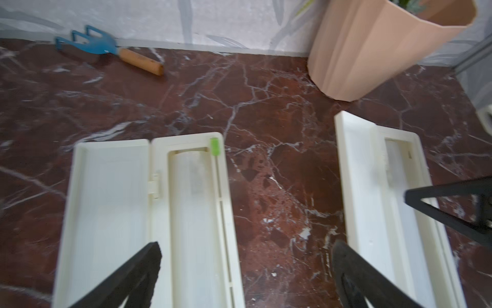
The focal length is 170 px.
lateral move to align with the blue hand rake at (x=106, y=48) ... Left: 26.2 cm.
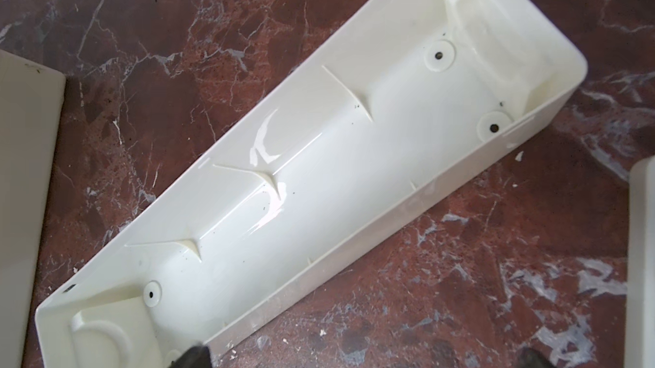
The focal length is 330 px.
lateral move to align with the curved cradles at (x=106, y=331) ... Left: 19.1 cm.
